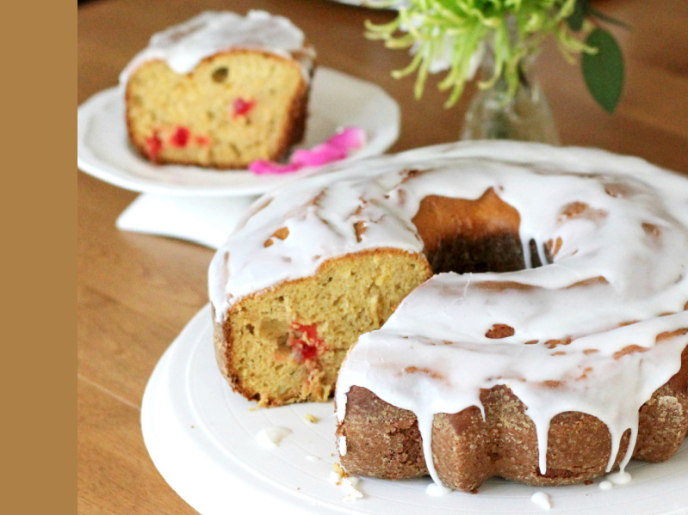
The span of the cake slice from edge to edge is 94 millimeters.
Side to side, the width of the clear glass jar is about 51 millimeters.
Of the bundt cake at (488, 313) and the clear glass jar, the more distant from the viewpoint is the clear glass jar.
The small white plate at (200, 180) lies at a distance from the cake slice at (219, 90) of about 55 millimeters.
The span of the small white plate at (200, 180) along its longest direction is 197 millimeters.
